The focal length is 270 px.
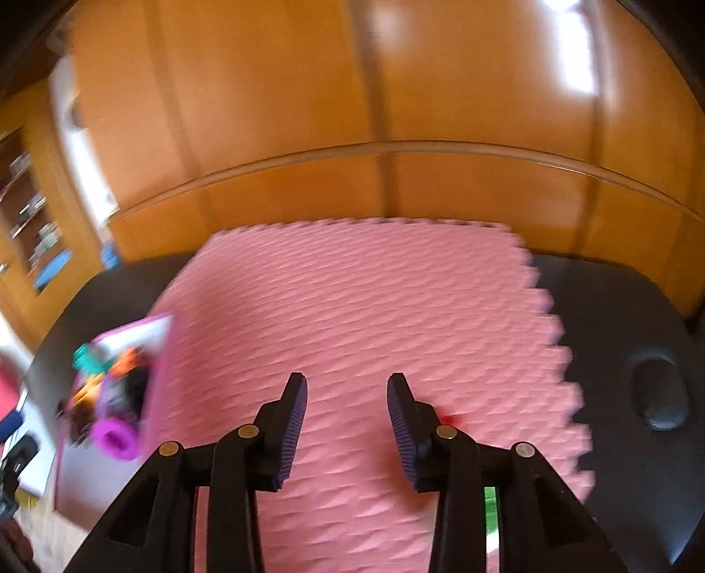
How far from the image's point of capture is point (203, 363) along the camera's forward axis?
0.277 m

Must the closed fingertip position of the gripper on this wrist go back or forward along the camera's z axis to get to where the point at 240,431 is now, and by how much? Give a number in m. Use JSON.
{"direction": "back", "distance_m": 0.055}

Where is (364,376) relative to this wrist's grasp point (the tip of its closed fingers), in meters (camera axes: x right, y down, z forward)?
(0.015, 0.026, 0.115)

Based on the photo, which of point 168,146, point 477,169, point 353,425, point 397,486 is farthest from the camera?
point 168,146

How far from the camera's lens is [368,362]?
9.98 inches

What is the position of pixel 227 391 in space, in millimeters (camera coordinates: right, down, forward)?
(-121, 84, 248)

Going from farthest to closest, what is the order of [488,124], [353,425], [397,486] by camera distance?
1. [488,124]
2. [353,425]
3. [397,486]

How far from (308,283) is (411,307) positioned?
137 millimetres

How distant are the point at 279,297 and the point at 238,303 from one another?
0.060 meters

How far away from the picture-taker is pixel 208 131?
37.5 centimetres

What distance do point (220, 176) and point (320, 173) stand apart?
0.209 metres

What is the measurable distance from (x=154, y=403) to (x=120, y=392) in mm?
40

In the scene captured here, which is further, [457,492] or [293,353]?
[293,353]

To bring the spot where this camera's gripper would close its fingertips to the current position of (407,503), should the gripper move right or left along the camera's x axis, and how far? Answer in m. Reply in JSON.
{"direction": "right", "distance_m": 0.042}

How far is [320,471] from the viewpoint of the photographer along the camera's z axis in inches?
7.25

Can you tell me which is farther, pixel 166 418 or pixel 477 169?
pixel 477 169

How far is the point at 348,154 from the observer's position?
1.267 ft

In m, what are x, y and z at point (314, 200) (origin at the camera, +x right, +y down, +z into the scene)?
(-0.058, -0.192, 0.457)

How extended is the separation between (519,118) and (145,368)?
592mm

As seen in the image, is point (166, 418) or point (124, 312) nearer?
point (166, 418)

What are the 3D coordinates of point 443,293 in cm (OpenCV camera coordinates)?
(11.2, -1.7, 30.3)

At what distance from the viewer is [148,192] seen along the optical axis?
0.486 m

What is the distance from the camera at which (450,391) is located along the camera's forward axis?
21.7cm

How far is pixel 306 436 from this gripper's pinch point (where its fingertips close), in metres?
0.111

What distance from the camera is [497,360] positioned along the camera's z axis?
228 millimetres

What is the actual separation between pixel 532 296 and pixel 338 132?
0.363 metres

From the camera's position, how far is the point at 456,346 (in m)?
0.250
